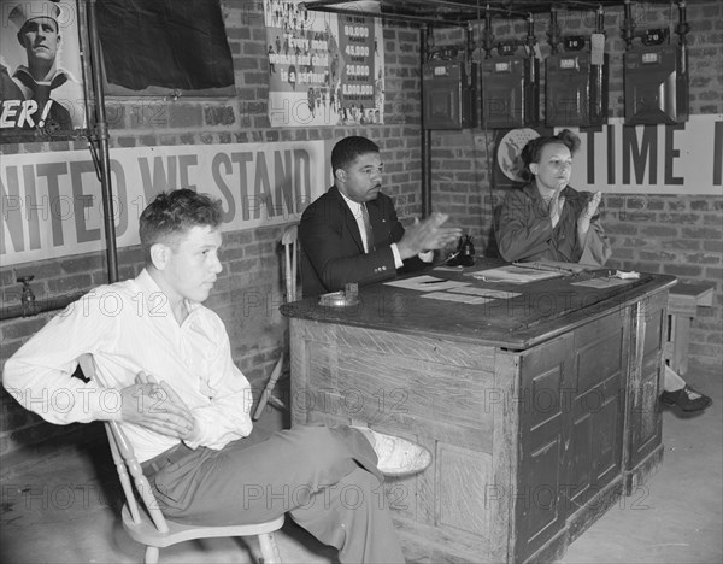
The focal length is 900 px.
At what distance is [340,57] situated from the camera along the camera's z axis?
19.3 ft

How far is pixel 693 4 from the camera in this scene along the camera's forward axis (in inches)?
215

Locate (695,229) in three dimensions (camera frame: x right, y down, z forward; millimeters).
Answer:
(2123, -333, 5719)

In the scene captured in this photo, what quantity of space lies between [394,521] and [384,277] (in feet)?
3.96

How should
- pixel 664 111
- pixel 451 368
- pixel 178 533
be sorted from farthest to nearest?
pixel 664 111
pixel 451 368
pixel 178 533

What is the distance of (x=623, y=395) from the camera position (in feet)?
12.2

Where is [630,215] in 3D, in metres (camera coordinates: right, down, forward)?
(1.77, -0.44, 5.93)

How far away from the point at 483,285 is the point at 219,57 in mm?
2126

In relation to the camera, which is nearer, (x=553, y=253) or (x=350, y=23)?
(x=553, y=253)

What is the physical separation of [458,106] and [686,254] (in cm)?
183

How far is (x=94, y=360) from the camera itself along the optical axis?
8.34 ft

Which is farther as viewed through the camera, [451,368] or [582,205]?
[582,205]

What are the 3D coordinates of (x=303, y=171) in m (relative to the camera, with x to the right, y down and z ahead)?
(-0.36, -0.68, 5.58)

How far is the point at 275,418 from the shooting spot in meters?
4.94

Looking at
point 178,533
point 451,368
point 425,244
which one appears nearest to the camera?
point 178,533

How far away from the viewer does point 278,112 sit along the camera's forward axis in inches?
212

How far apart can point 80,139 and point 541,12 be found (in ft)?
10.8

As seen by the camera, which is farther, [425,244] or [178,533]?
[425,244]

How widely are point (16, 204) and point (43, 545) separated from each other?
149 centimetres

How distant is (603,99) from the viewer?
580 cm

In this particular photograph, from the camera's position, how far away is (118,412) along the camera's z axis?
2402mm

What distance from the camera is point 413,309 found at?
3350 mm

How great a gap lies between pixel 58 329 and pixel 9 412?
191cm
